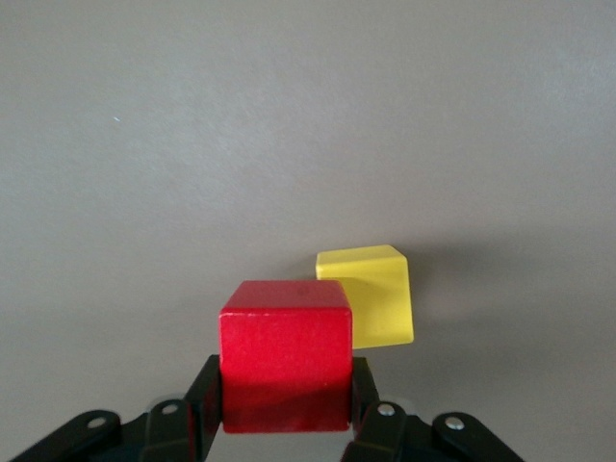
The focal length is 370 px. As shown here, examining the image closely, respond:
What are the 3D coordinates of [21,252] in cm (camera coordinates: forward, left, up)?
(25.6, 20.0, -1.2)

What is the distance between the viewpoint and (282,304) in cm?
14.4

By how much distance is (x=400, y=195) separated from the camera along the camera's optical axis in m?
0.24

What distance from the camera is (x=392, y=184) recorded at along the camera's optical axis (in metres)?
0.24

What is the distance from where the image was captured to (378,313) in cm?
20.7

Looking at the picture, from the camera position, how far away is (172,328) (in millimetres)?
259

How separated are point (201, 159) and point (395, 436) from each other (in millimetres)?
199

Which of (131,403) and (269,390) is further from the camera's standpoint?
(131,403)

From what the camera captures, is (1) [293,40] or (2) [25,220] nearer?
(1) [293,40]

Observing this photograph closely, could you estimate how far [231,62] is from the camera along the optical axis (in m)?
0.23

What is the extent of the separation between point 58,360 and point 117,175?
14.2 centimetres

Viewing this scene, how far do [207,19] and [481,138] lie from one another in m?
0.19

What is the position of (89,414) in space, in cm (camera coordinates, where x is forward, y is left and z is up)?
(10.8, 6.5, -5.2)

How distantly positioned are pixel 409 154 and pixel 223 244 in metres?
0.14

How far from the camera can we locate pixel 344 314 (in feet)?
0.46

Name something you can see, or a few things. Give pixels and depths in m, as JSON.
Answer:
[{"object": "yellow block", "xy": [369, 294], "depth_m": 0.206}, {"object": "red block", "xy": [286, 353], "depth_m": 0.140}]

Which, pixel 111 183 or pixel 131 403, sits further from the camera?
pixel 131 403

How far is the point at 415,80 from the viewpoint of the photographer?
0.23 meters
